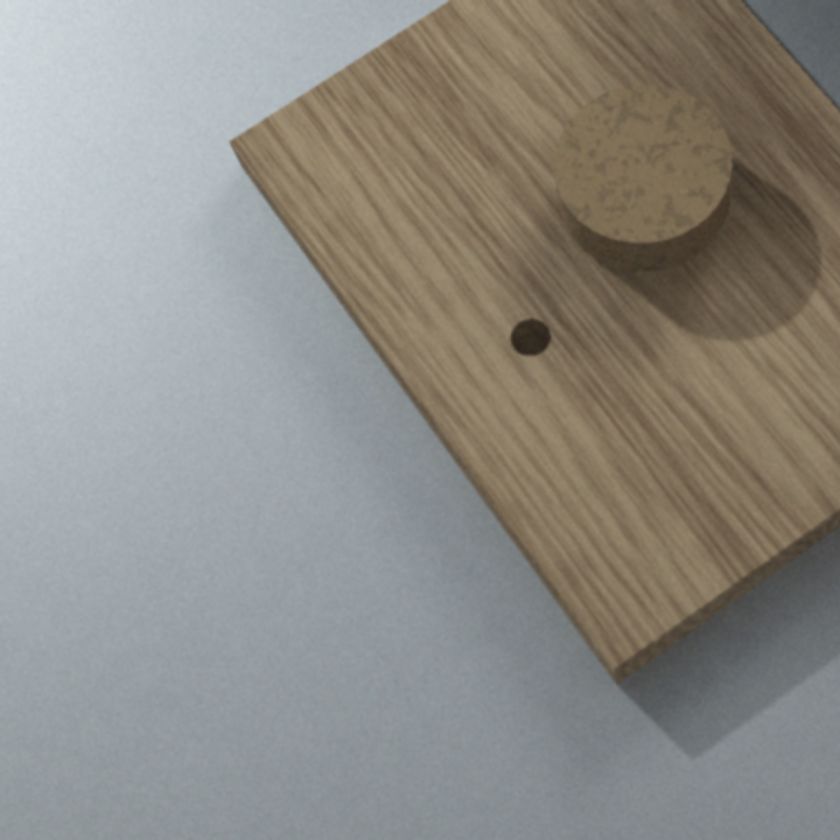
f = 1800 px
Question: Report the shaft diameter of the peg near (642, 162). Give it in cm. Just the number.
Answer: 4.1

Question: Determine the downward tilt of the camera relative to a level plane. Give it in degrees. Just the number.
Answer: 68

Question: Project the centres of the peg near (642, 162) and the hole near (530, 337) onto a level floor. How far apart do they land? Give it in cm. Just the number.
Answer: 4.5

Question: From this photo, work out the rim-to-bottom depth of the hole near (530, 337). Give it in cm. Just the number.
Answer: 0.8

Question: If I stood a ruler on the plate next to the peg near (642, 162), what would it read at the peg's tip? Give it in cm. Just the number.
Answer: 1.5

